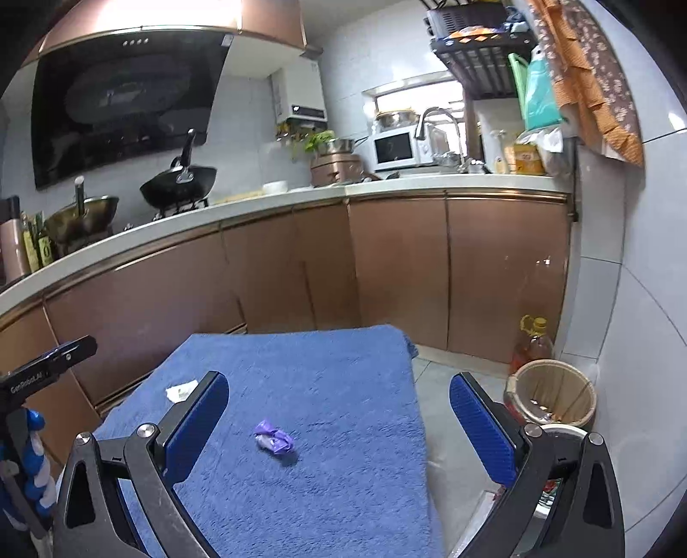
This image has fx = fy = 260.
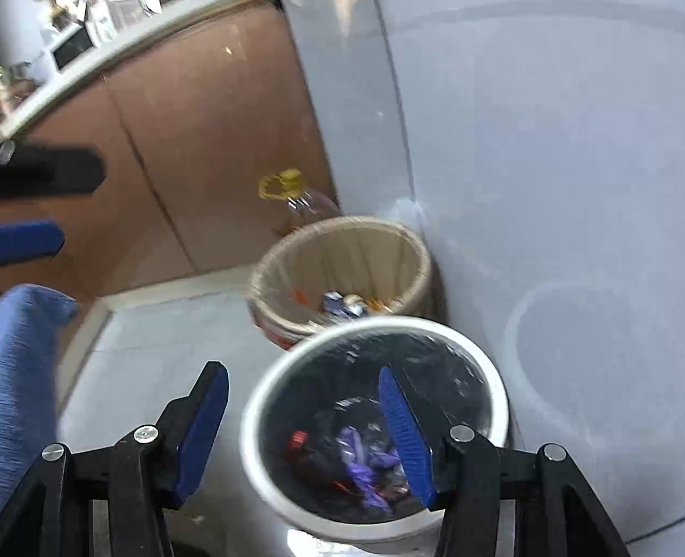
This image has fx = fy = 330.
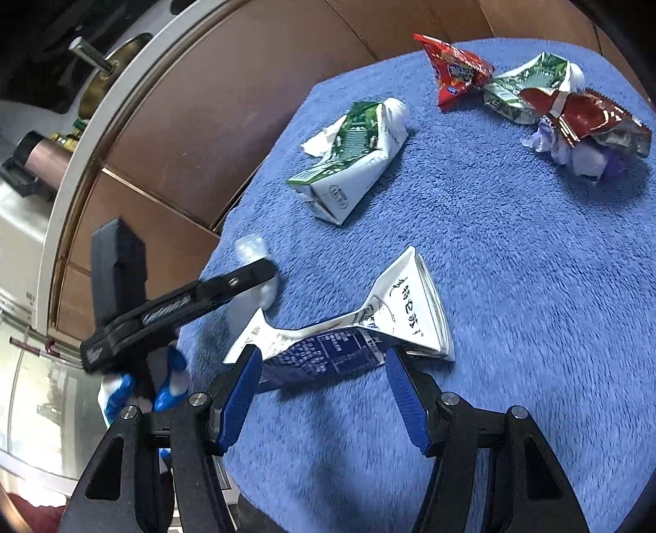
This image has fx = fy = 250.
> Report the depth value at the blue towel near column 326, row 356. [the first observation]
Its depth is about 51.7 centimeters.
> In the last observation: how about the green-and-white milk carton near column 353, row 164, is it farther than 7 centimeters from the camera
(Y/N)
Y
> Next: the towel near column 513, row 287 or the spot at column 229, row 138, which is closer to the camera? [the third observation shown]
Closer: the towel near column 513, row 287
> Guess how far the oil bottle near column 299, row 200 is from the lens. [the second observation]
Around 69.1 centimeters.
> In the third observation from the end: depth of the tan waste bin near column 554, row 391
Its depth is about 58.3 centimeters.
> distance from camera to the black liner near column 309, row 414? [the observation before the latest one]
Maybe 36.9 centimeters.
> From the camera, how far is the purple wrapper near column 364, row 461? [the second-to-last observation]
The depth is 39.3 centimeters.
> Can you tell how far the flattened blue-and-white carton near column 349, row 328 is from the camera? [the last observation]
The flattened blue-and-white carton near column 349, row 328 sits about 12.1 centimeters away.
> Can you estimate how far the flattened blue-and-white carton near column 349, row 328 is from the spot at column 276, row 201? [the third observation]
Just about 22.2 centimeters.
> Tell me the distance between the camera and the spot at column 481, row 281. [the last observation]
Roughly 12.0 centimeters.
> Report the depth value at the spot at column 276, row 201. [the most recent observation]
29.2 centimeters.
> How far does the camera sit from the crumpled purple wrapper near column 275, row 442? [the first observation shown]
Depth: 29.7 centimeters.
